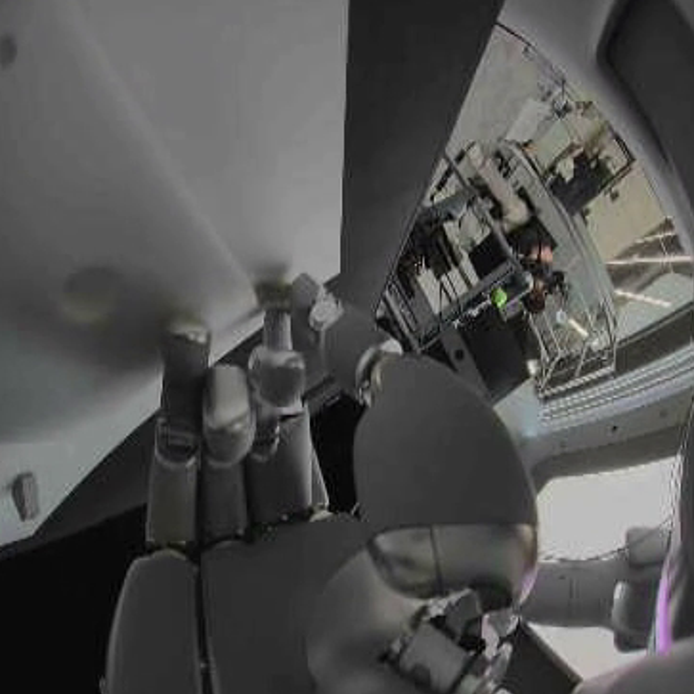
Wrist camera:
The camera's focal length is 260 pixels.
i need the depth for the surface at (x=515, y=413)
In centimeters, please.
302.3 cm
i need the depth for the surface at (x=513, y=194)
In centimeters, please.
159.6 cm
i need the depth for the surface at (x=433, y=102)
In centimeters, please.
8.9 cm
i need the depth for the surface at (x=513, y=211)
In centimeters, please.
163.8 cm
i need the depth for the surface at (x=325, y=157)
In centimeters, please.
8.2 cm
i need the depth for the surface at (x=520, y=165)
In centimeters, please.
179.4 cm
